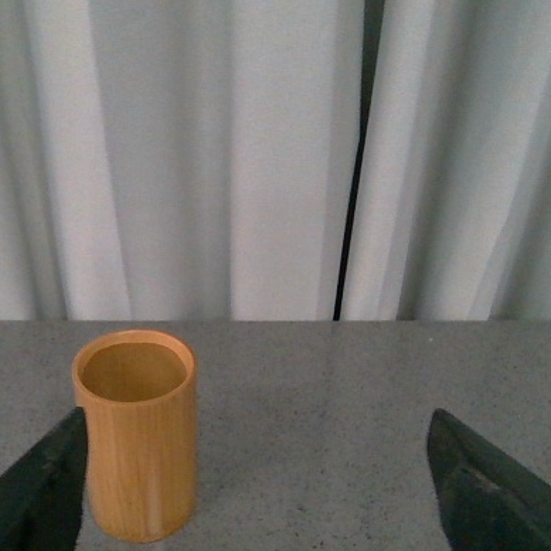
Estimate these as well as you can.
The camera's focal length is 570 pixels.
**Question:** lateral/vertical alignment correction for the holder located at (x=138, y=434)
[m] Digits only. Positive means right and up.
**Answer:** -0.047, -0.171

**Question:** From the tips of the fingers, how far forward along the approach axis is the holder (m)? Digits only.
**Answer:** 0.176

